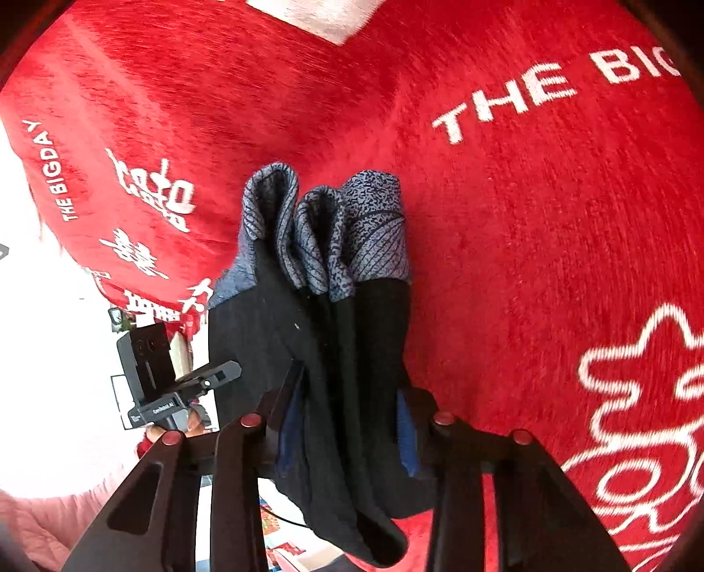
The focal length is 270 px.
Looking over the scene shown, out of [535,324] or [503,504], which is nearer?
[503,504]

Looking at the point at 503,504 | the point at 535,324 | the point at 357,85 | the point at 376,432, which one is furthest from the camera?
the point at 357,85

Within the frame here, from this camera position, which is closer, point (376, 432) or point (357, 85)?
point (376, 432)

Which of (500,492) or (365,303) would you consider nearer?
(500,492)

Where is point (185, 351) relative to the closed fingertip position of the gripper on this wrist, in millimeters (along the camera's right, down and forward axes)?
(-806, 228, 1056)

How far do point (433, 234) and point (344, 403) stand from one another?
91 mm

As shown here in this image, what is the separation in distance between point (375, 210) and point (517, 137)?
3.00 inches

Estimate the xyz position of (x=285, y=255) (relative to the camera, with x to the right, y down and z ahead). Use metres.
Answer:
(-0.026, -0.019, 0.115)

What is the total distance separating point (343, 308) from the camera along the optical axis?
4.36 inches

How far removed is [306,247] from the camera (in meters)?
0.114

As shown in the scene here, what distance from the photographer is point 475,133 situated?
10.2 centimetres

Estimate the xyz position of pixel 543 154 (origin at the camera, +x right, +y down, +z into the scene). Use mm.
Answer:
(81, -60, 77)

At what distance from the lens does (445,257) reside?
0.123m

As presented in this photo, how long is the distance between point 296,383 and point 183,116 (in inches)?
9.39

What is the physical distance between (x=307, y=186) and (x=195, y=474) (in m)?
0.238

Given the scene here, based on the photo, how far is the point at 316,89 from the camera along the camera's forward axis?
16.3 centimetres

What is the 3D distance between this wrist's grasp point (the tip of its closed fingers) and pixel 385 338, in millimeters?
32

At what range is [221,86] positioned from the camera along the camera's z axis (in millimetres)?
143

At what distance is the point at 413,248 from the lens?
0.457 ft

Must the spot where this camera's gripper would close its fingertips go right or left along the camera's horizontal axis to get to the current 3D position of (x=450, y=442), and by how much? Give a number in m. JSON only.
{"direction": "right", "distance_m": 0.030}

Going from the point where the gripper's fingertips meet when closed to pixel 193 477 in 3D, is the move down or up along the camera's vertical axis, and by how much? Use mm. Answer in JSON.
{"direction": "down", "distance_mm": 19}

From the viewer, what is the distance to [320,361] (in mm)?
110

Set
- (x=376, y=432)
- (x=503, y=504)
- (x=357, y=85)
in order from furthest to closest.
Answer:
(x=357, y=85)
(x=376, y=432)
(x=503, y=504)

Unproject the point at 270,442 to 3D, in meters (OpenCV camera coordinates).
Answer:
(-0.022, 0.043, 0.072)

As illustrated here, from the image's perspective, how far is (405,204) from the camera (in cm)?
14.4

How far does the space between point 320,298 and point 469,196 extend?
8.3 cm

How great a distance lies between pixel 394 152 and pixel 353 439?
0.523ft
